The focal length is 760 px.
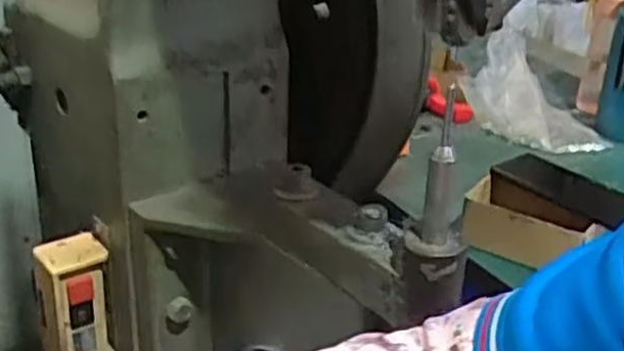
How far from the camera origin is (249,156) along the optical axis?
64.7 centimetres

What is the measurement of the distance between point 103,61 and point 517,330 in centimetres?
33.5

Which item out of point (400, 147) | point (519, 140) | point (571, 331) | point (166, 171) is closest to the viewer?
point (571, 331)

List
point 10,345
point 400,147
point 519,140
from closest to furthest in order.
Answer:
point 400,147 → point 519,140 → point 10,345

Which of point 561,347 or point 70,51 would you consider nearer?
point 561,347

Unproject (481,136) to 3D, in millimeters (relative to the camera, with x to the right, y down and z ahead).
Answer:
(263, -60, 1172)

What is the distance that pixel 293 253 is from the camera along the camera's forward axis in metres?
0.53

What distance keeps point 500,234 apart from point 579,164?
32.4cm

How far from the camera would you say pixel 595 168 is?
1026 millimetres

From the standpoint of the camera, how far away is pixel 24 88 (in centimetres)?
59.4

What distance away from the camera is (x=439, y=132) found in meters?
1.21

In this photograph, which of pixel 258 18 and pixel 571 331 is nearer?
pixel 571 331

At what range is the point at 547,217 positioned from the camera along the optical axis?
0.79 metres

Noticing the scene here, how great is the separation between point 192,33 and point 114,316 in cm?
25.1

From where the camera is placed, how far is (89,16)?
1.745 feet

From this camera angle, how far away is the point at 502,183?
31.25 inches

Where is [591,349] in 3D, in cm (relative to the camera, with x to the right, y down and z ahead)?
(9.7, 6.0, 25.9)

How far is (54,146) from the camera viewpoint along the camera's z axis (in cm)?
62.4

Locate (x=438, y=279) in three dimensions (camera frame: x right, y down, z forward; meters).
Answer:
(0.072, 0.060, 0.433)

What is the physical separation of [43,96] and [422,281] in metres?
0.35

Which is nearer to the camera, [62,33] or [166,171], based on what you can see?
[62,33]

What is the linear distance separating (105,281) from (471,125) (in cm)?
69.0

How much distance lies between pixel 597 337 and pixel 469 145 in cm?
93.2
